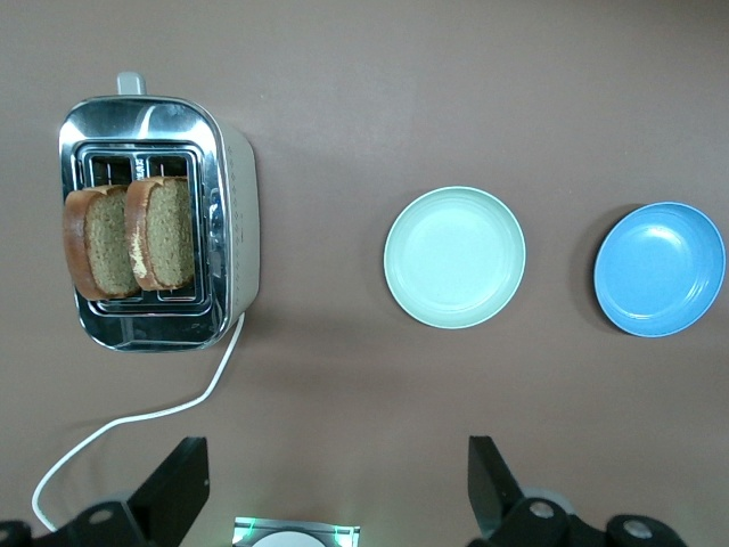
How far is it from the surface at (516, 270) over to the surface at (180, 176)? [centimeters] 44.8
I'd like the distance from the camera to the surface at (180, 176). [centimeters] 44.3
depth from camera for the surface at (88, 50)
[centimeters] 55.6
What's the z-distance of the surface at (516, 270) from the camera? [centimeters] 62.4
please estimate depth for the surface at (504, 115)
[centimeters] 60.0
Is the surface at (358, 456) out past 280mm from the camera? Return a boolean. True
